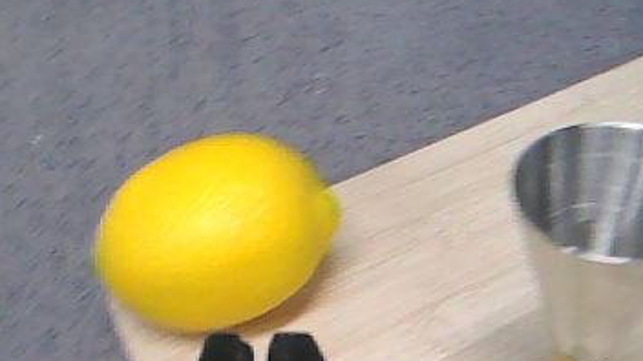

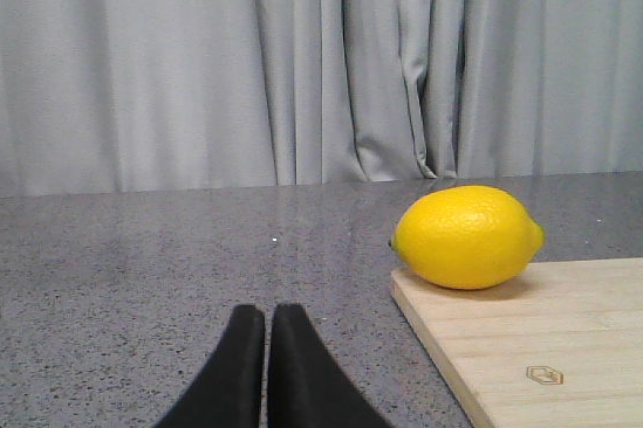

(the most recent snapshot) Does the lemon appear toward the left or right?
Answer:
right
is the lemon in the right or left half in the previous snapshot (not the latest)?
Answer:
left
